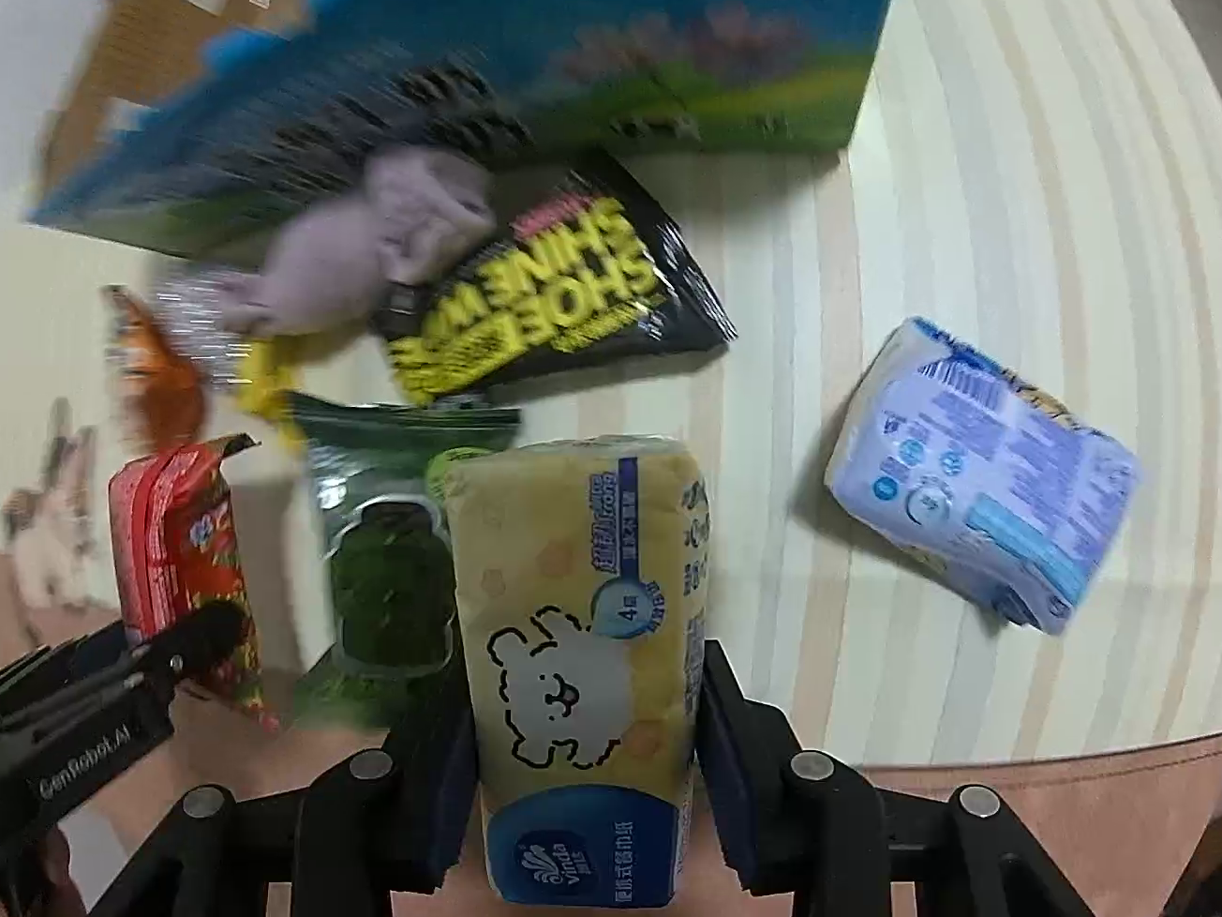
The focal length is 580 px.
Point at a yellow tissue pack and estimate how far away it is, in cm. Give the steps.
Location: (582, 622)
Endpoints: (469, 691), (702, 663)
Apparent span = sqrt((702 - 469)^2 + (691 - 663)^2) = 235 px
Physical span: about 3.8 cm
Depth = focal length * physical span / apparent span = 580 * 3.8 / 235 = 9.4 cm
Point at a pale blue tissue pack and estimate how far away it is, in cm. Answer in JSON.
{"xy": [987, 481], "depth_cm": 12.0}
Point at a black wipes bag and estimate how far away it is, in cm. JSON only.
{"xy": [535, 302], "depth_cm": 17.1}
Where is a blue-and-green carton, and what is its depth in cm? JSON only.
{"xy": [501, 76], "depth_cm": 13.1}
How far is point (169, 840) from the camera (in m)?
0.05
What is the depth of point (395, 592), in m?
0.17
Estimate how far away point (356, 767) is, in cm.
7.2
